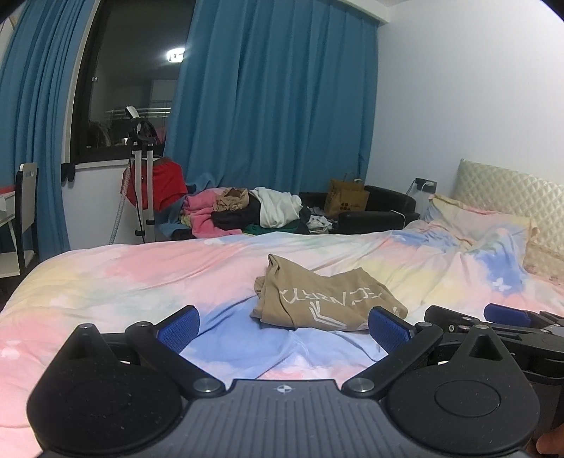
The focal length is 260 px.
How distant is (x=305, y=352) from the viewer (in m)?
0.436

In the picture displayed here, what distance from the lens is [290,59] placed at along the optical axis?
1.581 m

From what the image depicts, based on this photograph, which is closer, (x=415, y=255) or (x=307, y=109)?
(x=415, y=255)

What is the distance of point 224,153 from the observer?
1676 mm

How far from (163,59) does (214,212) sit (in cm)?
128.1

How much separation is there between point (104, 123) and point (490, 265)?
2383 millimetres

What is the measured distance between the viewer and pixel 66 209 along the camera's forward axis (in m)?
1.360

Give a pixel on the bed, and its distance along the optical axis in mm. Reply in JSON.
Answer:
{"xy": [141, 275], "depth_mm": 576}

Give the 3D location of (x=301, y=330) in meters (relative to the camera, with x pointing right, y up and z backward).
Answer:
(0.032, -0.162, -0.484)

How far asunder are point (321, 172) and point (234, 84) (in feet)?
3.149

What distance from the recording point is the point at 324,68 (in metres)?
1.717

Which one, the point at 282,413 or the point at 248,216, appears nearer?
the point at 282,413

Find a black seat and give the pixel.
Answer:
[384, 208]

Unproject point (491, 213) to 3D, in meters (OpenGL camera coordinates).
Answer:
(1.166, 0.186, -1.133)

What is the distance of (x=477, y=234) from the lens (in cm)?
114.5

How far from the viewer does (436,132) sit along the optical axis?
1530mm

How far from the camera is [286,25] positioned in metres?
1.473

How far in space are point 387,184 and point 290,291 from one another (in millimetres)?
1781

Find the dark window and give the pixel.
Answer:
(130, 70)

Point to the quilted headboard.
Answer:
(511, 187)

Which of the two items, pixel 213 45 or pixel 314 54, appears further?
pixel 314 54
